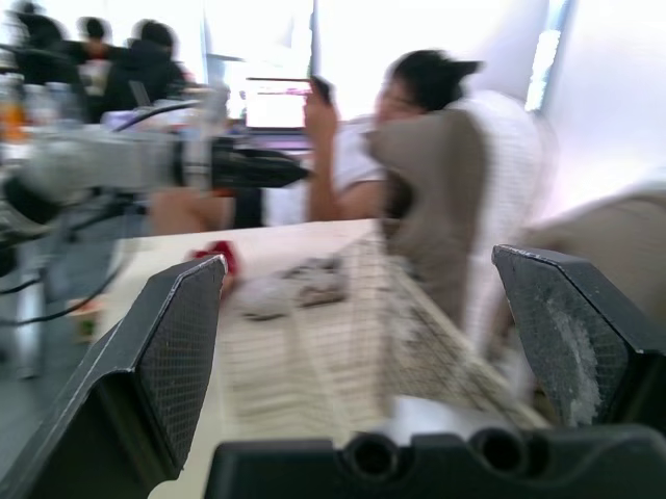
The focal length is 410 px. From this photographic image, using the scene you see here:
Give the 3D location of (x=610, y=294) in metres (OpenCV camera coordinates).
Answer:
(0.048, 0.008, 0.067)

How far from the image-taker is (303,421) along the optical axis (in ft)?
1.321

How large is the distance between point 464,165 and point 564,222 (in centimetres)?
7.4

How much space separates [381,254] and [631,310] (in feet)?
0.970

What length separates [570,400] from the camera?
7.2 cm

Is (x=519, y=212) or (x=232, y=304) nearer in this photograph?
(x=519, y=212)

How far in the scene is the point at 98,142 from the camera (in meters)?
0.379

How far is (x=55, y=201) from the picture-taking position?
15.56 inches

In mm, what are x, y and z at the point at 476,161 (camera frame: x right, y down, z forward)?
(93, -56, 255)

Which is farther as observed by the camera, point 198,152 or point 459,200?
point 198,152

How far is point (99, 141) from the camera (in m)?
0.380

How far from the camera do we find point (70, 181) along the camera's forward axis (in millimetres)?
385

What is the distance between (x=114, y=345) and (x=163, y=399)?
0.012m

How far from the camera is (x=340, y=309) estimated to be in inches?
23.17

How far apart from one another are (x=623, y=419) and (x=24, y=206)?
1.571ft

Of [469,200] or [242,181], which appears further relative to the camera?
[242,181]

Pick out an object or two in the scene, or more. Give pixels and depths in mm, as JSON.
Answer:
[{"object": "seated person", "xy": [429, 80], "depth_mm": 844}]

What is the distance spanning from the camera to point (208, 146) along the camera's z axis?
1.284 feet
